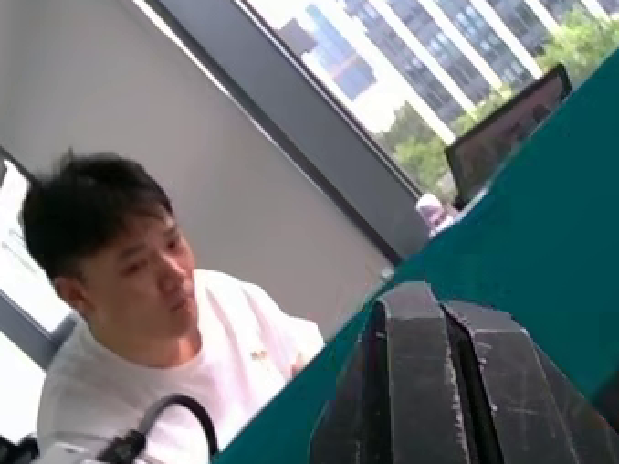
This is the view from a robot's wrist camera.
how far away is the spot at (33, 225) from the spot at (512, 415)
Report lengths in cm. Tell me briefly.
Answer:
97.1 centimeters
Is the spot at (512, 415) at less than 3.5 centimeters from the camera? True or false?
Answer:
False
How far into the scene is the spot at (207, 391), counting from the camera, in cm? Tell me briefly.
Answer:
Roughly 101.5 centimeters.
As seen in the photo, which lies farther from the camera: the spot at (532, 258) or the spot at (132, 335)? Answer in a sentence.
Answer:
The spot at (132, 335), it's more distant.
